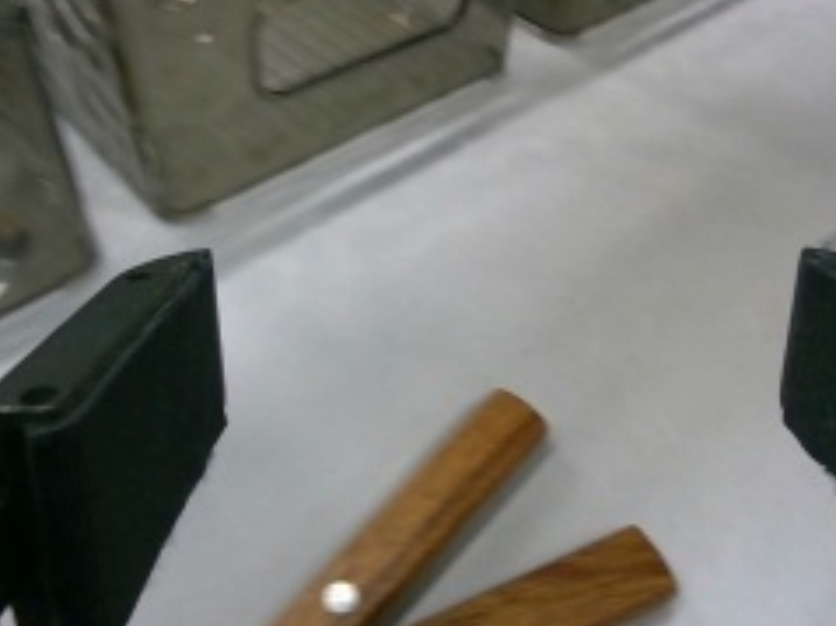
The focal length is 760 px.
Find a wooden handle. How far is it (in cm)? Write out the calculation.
Position in the image: (400, 543)
Opposite edges: (375, 517), (425, 566)
Span in pixels = sqrt((425 - 375)^2 + (566 - 517)^2) = 70 px
Physical span ≈ 1.4 cm
Distance = focal length * physical span / span in pixels = 760 * 1.4 / 70 = 15.2 cm
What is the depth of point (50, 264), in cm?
19.8
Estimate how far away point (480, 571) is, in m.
0.159
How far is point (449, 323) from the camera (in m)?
0.208
